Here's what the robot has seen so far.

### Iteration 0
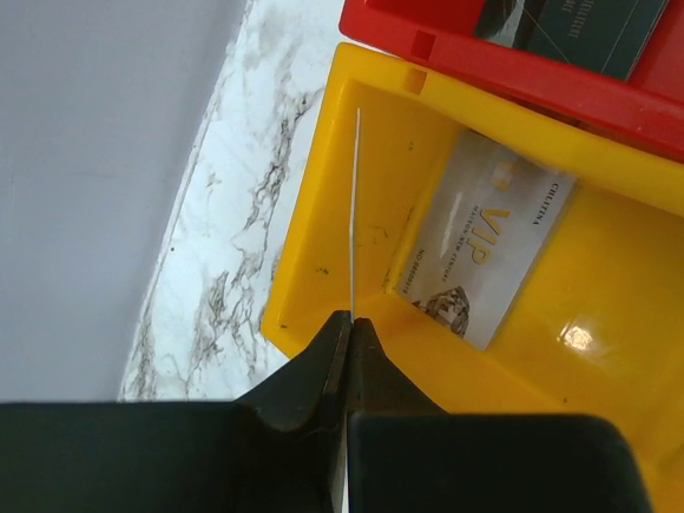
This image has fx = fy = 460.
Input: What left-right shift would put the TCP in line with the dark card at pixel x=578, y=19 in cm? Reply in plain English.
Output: For the dark card at pixel x=578, y=19: 8.2 cm to the right.

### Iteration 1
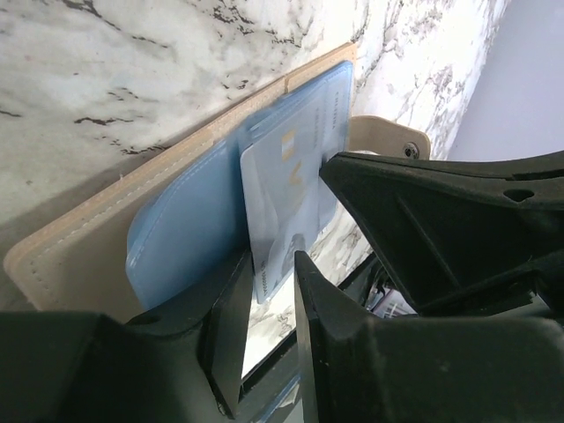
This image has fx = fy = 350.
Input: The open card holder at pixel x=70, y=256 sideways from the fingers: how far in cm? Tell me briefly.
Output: 4.4 cm to the left, approximately.
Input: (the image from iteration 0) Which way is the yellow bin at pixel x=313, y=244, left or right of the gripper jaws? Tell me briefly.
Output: Left for the yellow bin at pixel x=313, y=244.
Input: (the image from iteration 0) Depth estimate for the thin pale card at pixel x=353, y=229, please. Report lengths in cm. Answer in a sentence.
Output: I'd estimate 19.2 cm.
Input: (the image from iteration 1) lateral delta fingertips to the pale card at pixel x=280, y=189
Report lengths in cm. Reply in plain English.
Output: Roughly 0.5 cm to the right for the pale card at pixel x=280, y=189.
